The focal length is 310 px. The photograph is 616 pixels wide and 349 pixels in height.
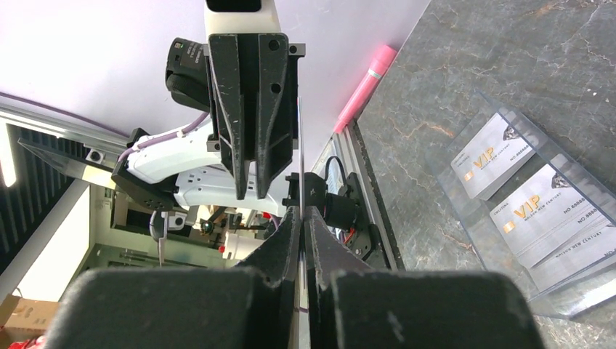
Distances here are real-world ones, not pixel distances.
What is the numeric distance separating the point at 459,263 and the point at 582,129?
0.590ft

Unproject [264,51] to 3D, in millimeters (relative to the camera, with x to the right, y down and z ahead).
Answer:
(-30, -91, 228)

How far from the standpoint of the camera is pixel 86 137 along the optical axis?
2.609 ft

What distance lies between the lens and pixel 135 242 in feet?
14.843

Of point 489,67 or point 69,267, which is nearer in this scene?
point 489,67

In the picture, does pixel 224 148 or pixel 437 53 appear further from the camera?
pixel 437 53

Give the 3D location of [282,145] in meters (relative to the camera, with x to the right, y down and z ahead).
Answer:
(-0.020, -0.025, 0.258)

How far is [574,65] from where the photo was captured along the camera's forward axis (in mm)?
301

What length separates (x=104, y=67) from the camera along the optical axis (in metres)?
0.707

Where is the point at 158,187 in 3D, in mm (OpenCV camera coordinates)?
(-239, 18, 506)

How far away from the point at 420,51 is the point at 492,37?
0.167 metres

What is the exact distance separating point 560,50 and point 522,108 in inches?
2.50

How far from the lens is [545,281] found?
0.894 ft

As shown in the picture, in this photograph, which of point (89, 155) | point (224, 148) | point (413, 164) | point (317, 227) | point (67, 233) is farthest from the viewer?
point (67, 233)

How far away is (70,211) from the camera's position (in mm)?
4072

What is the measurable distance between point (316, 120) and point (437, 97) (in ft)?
1.283

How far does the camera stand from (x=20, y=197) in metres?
3.328

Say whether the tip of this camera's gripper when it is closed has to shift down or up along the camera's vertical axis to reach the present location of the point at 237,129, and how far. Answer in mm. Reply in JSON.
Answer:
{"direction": "up", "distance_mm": 48}

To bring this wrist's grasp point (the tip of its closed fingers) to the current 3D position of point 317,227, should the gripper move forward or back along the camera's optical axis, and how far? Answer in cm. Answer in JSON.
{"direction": "back", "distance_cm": 3.9}

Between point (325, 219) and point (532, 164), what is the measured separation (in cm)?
33.9

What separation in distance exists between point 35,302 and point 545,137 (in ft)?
14.076

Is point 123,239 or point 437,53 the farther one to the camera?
point 123,239

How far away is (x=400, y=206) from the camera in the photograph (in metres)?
0.498

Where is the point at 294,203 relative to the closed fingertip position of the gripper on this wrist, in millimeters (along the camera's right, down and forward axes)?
(-19, 30, 381)

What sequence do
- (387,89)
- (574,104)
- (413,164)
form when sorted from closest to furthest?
1. (574,104)
2. (413,164)
3. (387,89)

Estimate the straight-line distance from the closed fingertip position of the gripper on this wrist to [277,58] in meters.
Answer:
0.132

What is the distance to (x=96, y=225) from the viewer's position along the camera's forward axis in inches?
172.63
